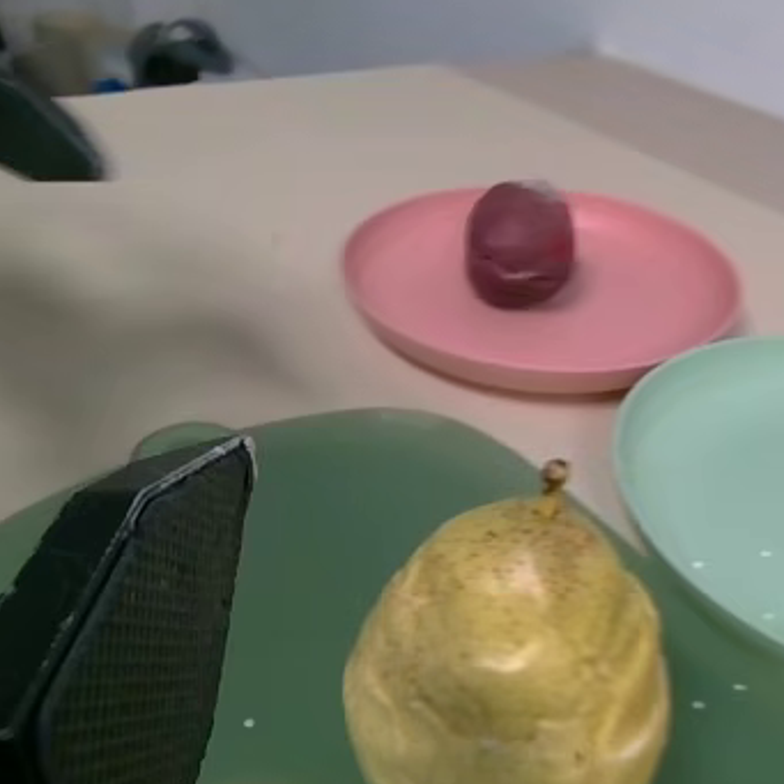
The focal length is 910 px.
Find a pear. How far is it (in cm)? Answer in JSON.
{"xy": [502, 674], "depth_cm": 17.8}
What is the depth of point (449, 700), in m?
0.180
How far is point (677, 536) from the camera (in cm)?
30.9
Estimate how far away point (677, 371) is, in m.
0.376
